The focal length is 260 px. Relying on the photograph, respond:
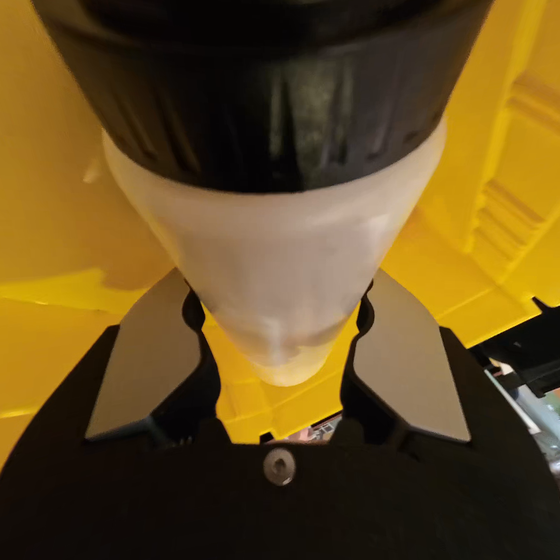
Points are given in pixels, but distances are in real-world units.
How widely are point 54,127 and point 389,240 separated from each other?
0.100 metres

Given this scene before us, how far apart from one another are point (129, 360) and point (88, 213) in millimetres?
65

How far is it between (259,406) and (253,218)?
0.672 ft

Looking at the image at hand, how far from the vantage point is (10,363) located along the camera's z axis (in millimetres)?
108

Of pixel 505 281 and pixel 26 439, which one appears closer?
pixel 26 439

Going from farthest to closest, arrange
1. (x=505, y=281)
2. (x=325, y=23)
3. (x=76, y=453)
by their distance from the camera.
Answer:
1. (x=505, y=281)
2. (x=76, y=453)
3. (x=325, y=23)

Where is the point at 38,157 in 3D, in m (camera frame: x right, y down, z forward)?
(-0.075, -0.038, 0.083)

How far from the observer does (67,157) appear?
86 millimetres

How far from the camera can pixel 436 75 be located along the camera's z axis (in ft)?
0.121

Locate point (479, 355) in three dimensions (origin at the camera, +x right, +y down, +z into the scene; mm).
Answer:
(1535, 580, 2001)

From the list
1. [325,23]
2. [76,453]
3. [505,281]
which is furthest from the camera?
[505,281]

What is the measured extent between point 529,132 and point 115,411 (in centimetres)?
13.1

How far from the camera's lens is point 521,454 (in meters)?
0.054

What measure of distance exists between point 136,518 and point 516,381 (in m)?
3.366

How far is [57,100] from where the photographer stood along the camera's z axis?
7.4cm

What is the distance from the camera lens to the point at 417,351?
0.253 feet

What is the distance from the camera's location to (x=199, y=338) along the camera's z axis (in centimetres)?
8.0

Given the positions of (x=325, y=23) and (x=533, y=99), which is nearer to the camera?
(x=325, y=23)

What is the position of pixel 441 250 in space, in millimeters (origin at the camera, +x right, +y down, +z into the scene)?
(114, -20, 184)

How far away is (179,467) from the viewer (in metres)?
0.048

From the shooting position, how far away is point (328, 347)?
121mm

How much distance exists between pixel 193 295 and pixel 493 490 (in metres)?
0.095
